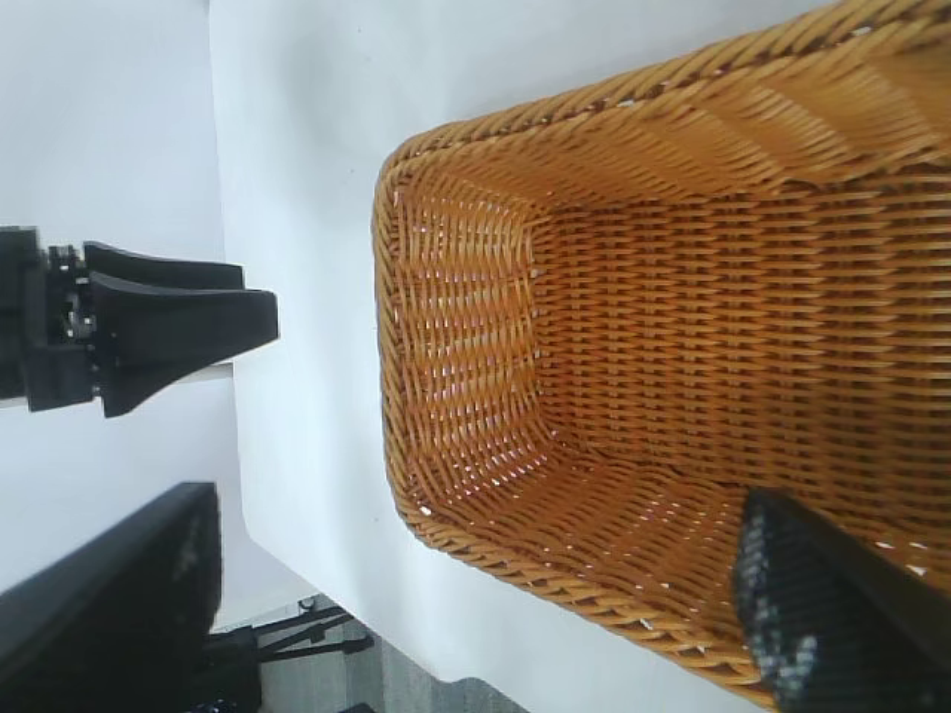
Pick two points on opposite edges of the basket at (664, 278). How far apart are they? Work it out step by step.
Real size ≈ 17.7 cm
Edge pixels: (662, 64), (662, 654)
Apparent size = 654 − 64 = 590 px
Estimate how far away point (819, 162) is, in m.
0.259
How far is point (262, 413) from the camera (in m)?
0.715
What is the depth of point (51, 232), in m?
0.678
